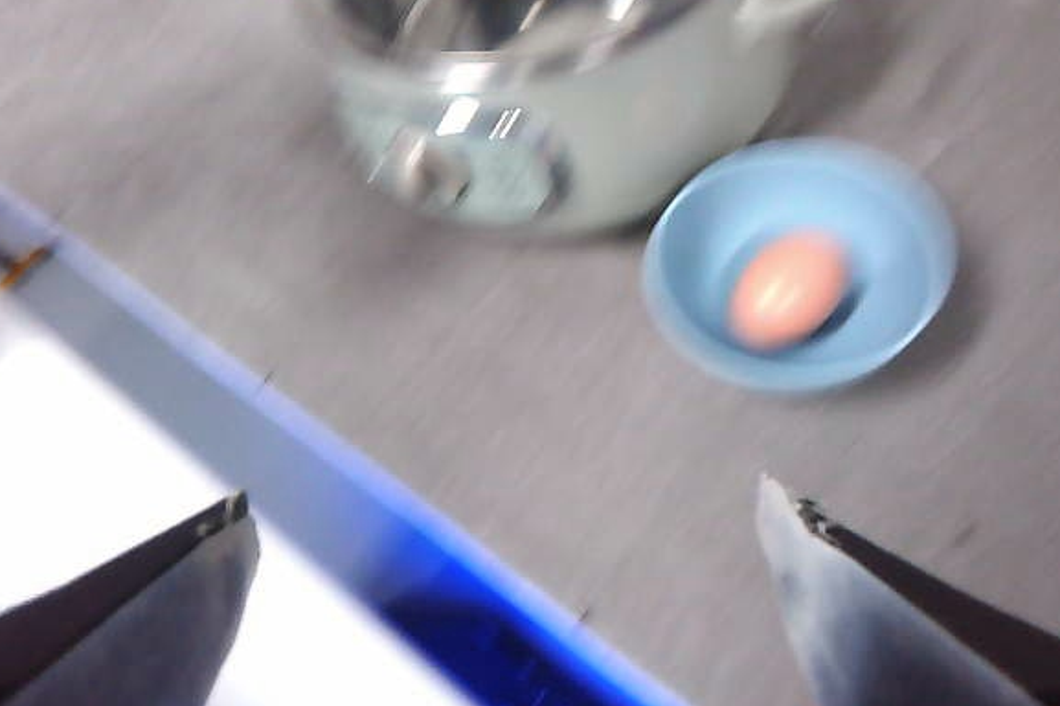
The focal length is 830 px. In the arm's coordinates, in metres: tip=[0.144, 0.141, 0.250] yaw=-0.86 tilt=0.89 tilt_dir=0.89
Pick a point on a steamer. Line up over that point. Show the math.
Steamer: pixel (649, 100)
Spot straight below the gripper: (634, 697)
Error right in the image: about 0.030 m
Error up in the image: about 0.221 m
Image right, in the arm's axes = (cos(yaw), sin(yaw)) = (cos(-0.86), sin(-0.86)) = (0.652, -0.758)
Image up, in the arm's axes = (-sin(yaw), cos(yaw)) = (0.758, 0.652)
Move = error right * image right + error up * image up = 0.030 * (0.652, -0.758) + 0.221 * (0.758, 0.652) = (0.187, 0.121) m
Goal = tip + move = (0.144, 0.141) + (0.187, 0.121) = (0.331, 0.262) m
Distance to move = sqrt(0.187^2 + 0.121^2) = 0.223 m
Already lined up (within 0.02 m)? 0.223 >= 0.02, so no
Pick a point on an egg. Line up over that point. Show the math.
Egg: pixel (787, 291)
Spot straight below the gripper: (634, 697)
Error right in the image: about 0.081 m
Error up in the image: about 0.159 m
Image right, in the arm's axes = (cos(yaw), sin(yaw)) = (cos(-0.86), sin(-0.86)) = (0.652, -0.758)
Image up, in the arm's axes = (-sin(yaw), cos(yaw)) = (0.758, 0.652)
Move = error right * image right + error up * image up = 0.081 * (0.652, -0.758) + 0.159 * (0.758, 0.652) = (0.173, 0.042) m
Goal = tip + move = (0.144, 0.141) + (0.173, 0.042) = (0.317, 0.183) m
Distance to move = sqrt(0.173^2 + 0.042^2) = 0.178 m
Already lined up (within 0.02 m)? 0.178 >= 0.02, so no
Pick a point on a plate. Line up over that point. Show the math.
Plate: pixel (888, 219)
Spot straight below the gripper: (634, 697)
Error right in the image: about 0.128 m
Error up in the image: about 0.189 m
Image right, in the arm's axes = (cos(yaw), sin(yaw)) = (cos(-0.86), sin(-0.86)) = (0.652, -0.758)
Image up, in the arm's axes = (-sin(yaw), cos(yaw)) = (0.758, 0.652)
Move = error right * image right + error up * image up = 0.128 * (0.652, -0.758) + 0.189 * (0.758, 0.652) = (0.227, 0.026) m
Goal = tip + move = (0.144, 0.141) + (0.227, 0.026) = (0.371, 0.167) m
Distance to move = sqrt(0.227^2 + 0.026^2) = 0.228 m
Already lined up (within 0.02 m)? 0.228 >= 0.02, so no
